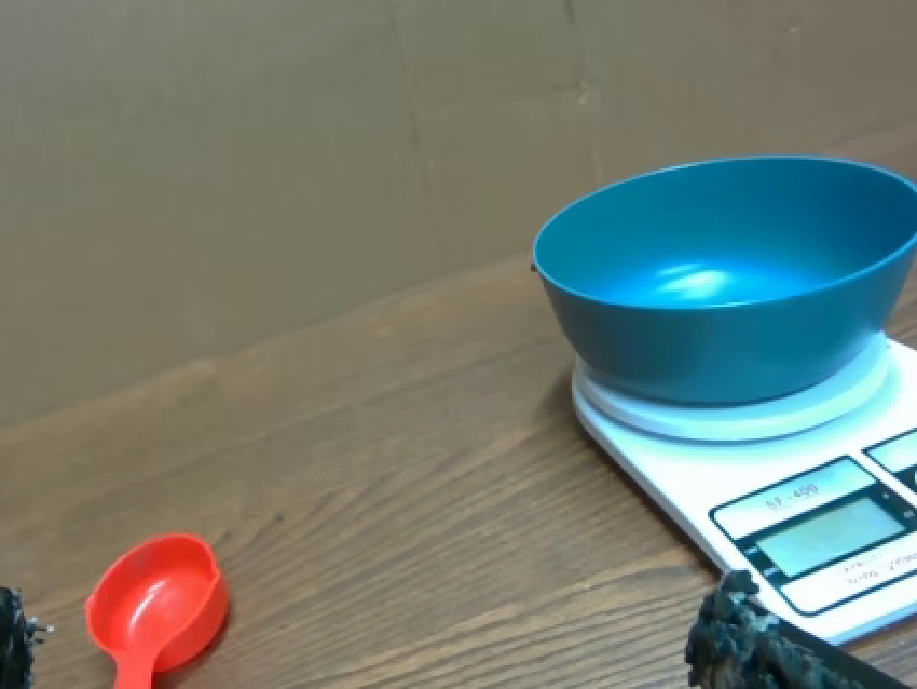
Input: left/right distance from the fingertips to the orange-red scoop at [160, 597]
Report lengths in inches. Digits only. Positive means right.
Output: -4
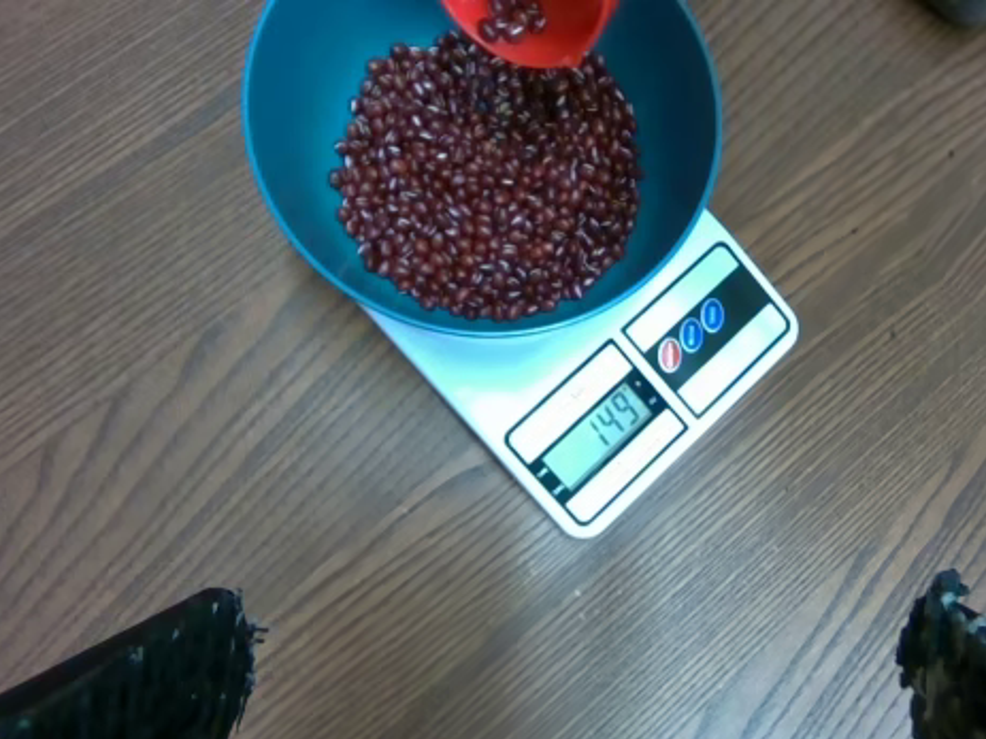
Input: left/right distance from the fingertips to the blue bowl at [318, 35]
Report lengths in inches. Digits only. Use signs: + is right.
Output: -4
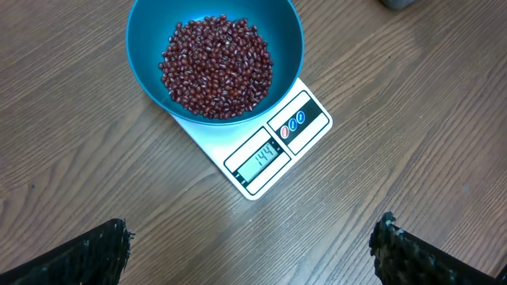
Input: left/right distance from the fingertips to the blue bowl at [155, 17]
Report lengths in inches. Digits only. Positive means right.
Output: -4
